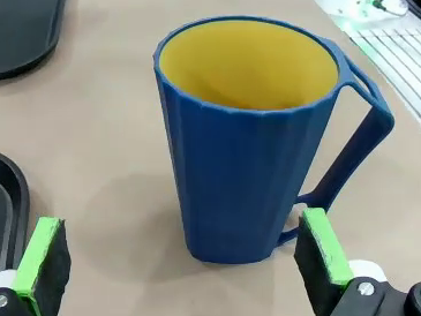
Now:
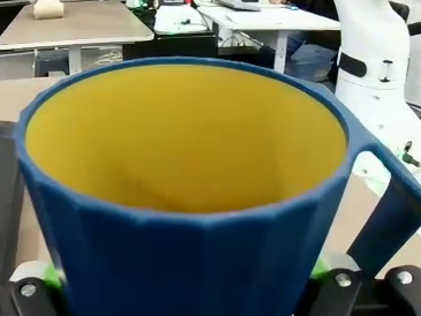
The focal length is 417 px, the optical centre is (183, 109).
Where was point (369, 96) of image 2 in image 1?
out of view
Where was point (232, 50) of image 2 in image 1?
out of view
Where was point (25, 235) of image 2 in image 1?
[67, 15]
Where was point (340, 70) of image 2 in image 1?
out of view
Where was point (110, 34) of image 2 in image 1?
out of view
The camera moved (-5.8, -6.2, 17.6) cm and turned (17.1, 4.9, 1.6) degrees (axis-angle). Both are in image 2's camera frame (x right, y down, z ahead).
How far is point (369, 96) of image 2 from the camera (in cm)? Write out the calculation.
Same point in image 1: out of view, so can't triangulate
Estimated depth ≈ 59.4 cm
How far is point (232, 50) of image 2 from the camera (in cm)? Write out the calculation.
Same point in image 1: out of view, so can't triangulate
Estimated depth ≈ 289.8 cm
